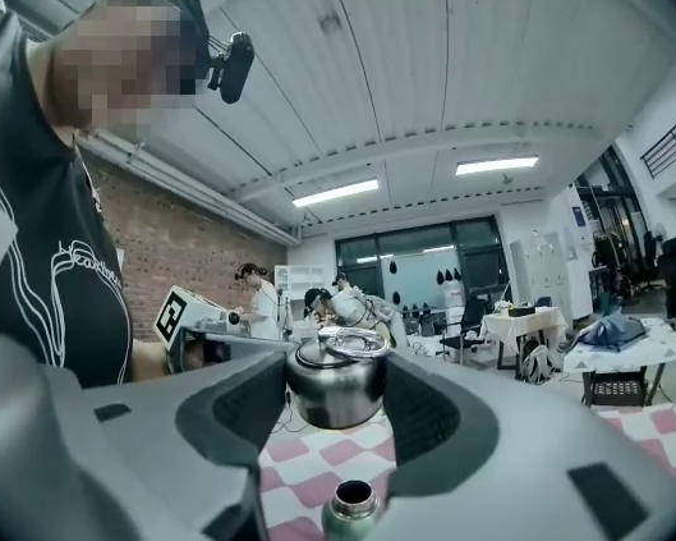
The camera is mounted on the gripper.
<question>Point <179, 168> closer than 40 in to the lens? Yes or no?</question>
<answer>no</answer>
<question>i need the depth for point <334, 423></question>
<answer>approximately 7.9 cm</answer>
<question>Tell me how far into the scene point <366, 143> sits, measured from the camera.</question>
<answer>approximately 200.3 cm</answer>
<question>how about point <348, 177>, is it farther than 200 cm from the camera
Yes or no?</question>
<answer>yes</answer>
